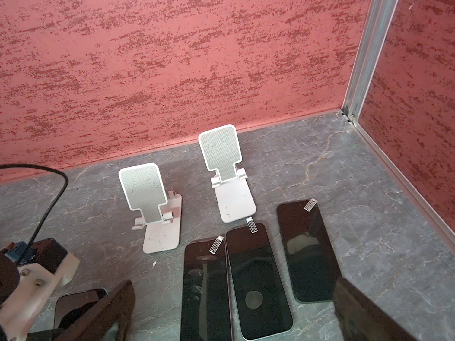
1. Calculate the gripper-frame translation, excluding approach, that aligns the gripper with the dark phone @ (265, 315).
Right 1.8 inches and down 7.5 inches
2. Tell me the end-effector-frame translation to the darker phone @ (207, 318).
Left 1.3 inches, down 7.9 inches and forward 4.2 inches
3. How far do I need to slide sideways to line up with the pale stand @ (140, 178)?
Left 5.8 inches
4. What distance along the pointing axis separates the jaws from the pale stand @ (140, 178)?
~9.1 inches
5. What's the distance to the dark phone @ (265, 315) from the camera position?
~10.8 inches
